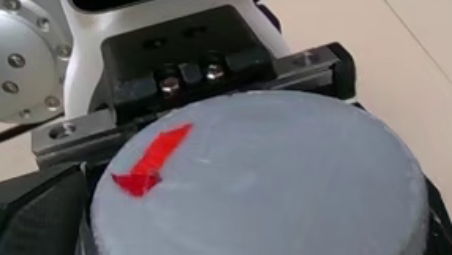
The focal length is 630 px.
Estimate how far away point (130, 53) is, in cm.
14.3
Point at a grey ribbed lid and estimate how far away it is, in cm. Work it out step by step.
Pixel: (275, 241)
Endpoints: (94, 224), (424, 224)
Size in the image = 424 - 94 = 330 px
Real size ≈ 4.4 cm
Depth = focal length × real size / size in the image = 630 × 4.4 / 330 = 8.4 cm
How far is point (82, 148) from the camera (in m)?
0.131
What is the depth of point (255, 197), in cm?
8.4
